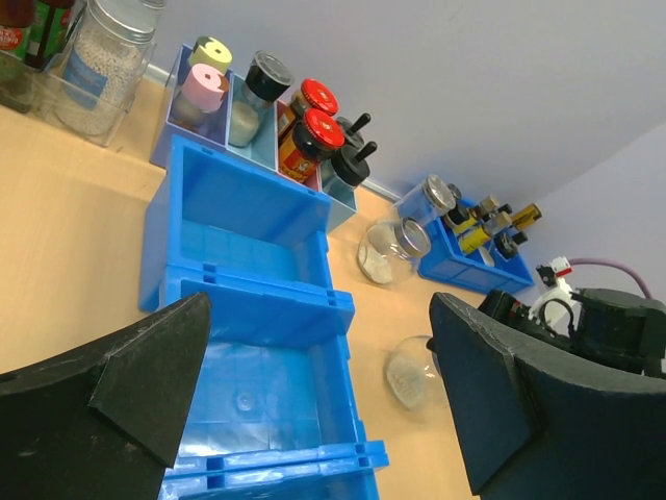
As for the spot at pixel column 503, row 284 and the spot at pixel column 570, row 72, the farther away is the spot at pixel column 503, row 284.
The 3D distance between the spot at pixel column 302, row 203 and the spot at pixel column 438, row 160 comes to 0.43 meters.
Straight-line distance, the spot at pixel column 555, row 306 to the spot at pixel column 613, row 483: 0.45 meters.
The spot at pixel column 302, row 203 is at a depth of 0.50 meters.
Of the spot at pixel column 438, row 160 and the spot at pixel column 555, row 306, the shallower in depth is the spot at pixel column 555, row 306.
